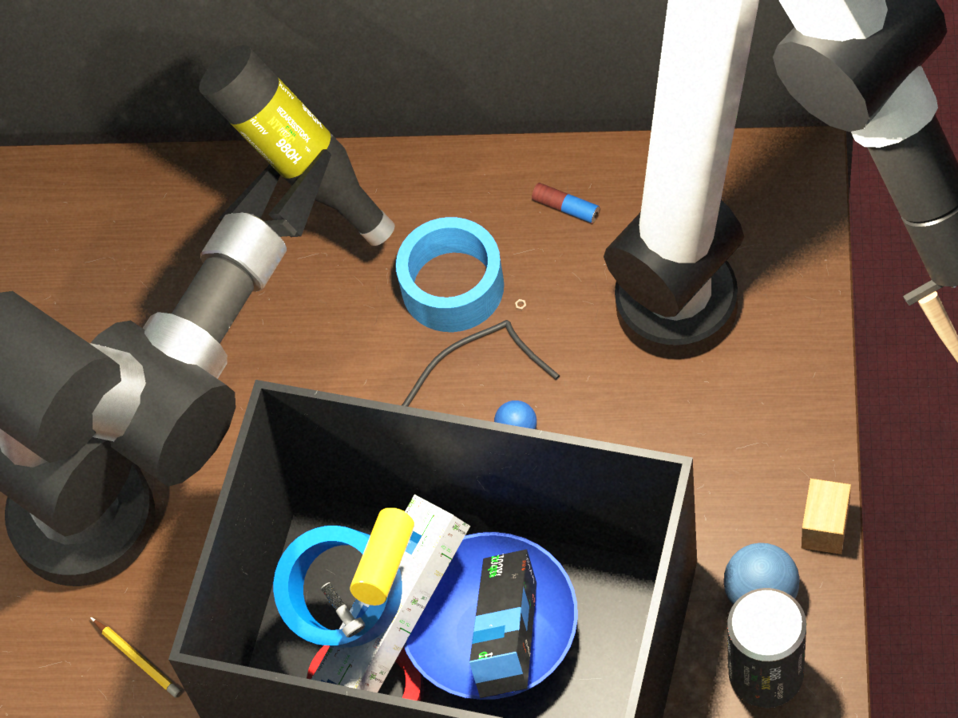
The camera is separated from the battery at (565, 203) by eight feet.
The cylinder at (382, 557) lies at roughly seven feet from the camera.
Relative to the camera, the point at (215, 427) sits at a depth of eight feet.
Looking through the camera, the bolt at (343, 612) is about seven feet away.
Measured from the camera, the closer of the point at (321, 399) and the point at (945, 548) is the point at (321, 399).
The camera is separated from the point at (362, 412) by seven feet.
From where the picture was taken, the point at (374, 328) is about eight feet away.
